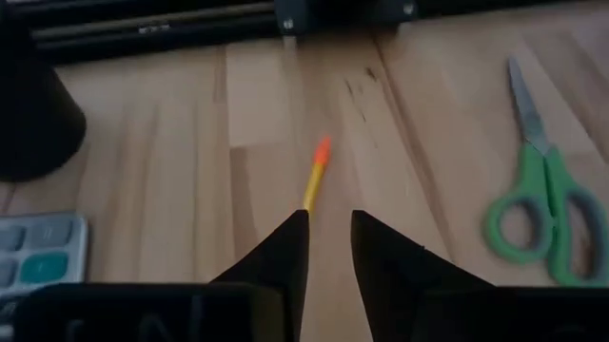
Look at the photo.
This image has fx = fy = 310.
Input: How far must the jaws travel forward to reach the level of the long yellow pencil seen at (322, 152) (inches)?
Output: 5.1
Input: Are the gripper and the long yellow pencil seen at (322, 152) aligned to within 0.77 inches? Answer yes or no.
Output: Yes
